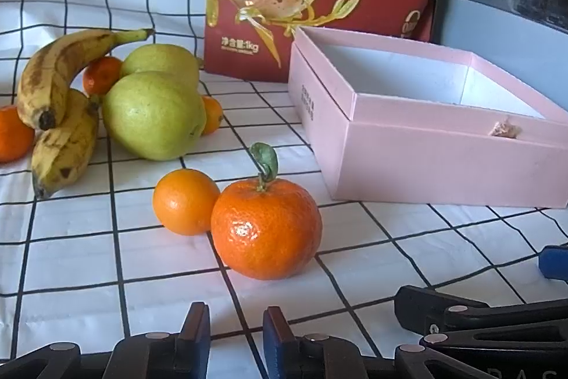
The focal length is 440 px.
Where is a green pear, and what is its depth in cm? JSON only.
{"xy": [152, 114], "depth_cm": 25.1}
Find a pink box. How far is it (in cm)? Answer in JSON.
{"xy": [400, 119], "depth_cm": 22.7}
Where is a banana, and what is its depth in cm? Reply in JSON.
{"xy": [61, 153], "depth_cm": 23.2}
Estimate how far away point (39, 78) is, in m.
0.242
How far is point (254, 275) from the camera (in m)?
0.185
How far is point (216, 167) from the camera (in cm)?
27.9
